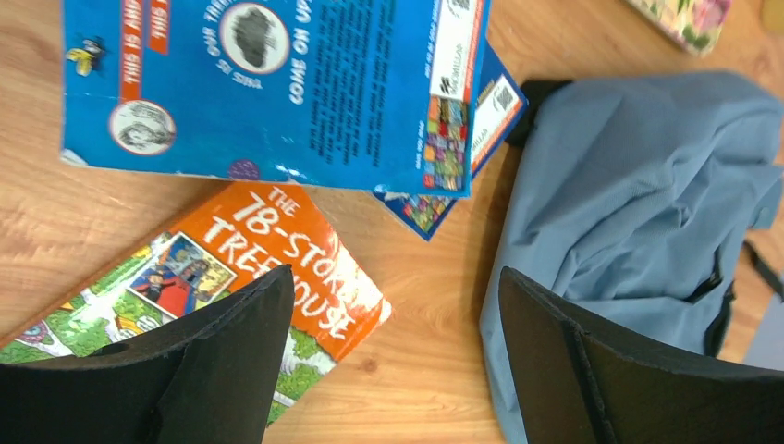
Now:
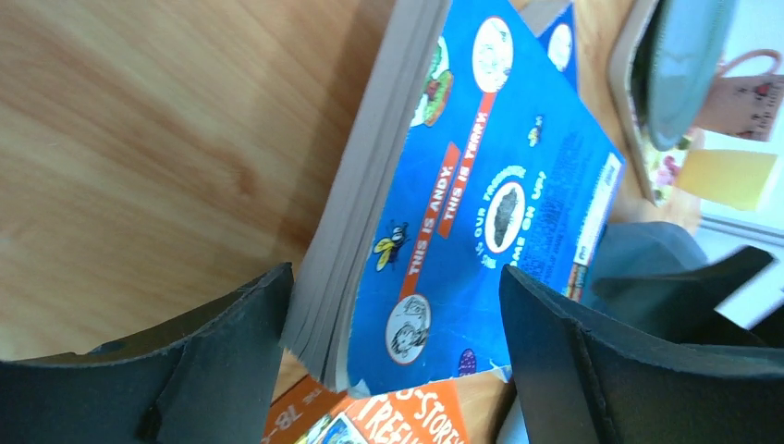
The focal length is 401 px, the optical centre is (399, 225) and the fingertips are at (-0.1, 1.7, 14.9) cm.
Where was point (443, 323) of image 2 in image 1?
[197, 131]
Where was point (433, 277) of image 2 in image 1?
[162, 88]
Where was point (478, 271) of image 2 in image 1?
[231, 88]
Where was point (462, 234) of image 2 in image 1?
[189, 51]
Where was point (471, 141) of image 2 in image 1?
out of view
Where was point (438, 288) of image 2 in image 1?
[175, 98]
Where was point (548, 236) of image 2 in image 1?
[355, 61]
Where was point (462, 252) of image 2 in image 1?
[198, 68]
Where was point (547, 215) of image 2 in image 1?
[340, 38]
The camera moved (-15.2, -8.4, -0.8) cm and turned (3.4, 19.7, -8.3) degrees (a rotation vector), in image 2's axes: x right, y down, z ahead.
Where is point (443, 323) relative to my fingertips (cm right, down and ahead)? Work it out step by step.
Match in image 1: (197, 131)
Lens distortion: small
Corrected for the turn = (197, 131) rotated by (-3.4, -19.7, 8.3) degrees = (5, 86)
Disparity in x = 5 - 443 = -438 px
Pixels from centre = 5 - 399 = -394 px
Depth = (focal length * move right - pixels from centre * move ahead) / disparity = (401 * (-15.2) - (-394) * (-0.8)) / (-438) = (-6095.2 - 315.2) / (-438) = -6410.4 / (-438) = 14.6 cm
Right of the camera = (x - centre x) * depth / focal length = (443 - 399) * 14.6 / 401 = 1.6 cm
Down from the camera = (y - centre y) * depth / focal length = (323 - 225) * 14.6 / 401 = 3.6 cm
From the fingertips = (right, down, depth) - fingertips = (1.6, 3.6, 14.6) - (-0.1, 1.7, 14.9) = (1.7, 1.9, -0.3) cm
Would the fingertips close on that exact spot? yes
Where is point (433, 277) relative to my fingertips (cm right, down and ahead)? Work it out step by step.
Match in image 1: (162, 88)
Lens distortion: small
Corrected for the turn = (162, 88) rotated by (-3.4, -19.7, 8.3) degrees = (-40, 21)
Disparity in x = -40 - 433 = -473 px
Pixels from centre = -40 - 399 = -439 px
Depth = (focal length * move right - pixels from centre * move ahead) / disparity = (401 * (-15.2) - (-439) * (-0.8)) / (-473) = (-6095.2 - 351.2) / (-473) = -6446.4 / (-473) = 13.6 cm
Right of the camera = (x - centre x) * depth / focal length = (433 - 399) * 13.6 / 401 = 1.2 cm
Down from the camera = (y - centre y) * depth / focal length = (277 - 225) * 13.6 / 401 = 1.8 cm
From the fingertips = (right, down, depth) - fingertips = (1.2, 1.8, 13.6) - (-0.1, 1.7, 14.9) = (1.3, 0.1, -1.3) cm
Would the fingertips close on that exact spot? maybe
